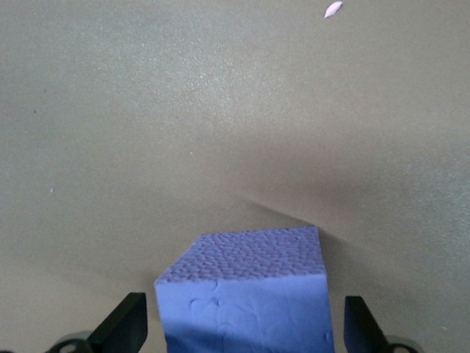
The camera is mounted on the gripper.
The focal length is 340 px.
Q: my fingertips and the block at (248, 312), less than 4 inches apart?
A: Yes
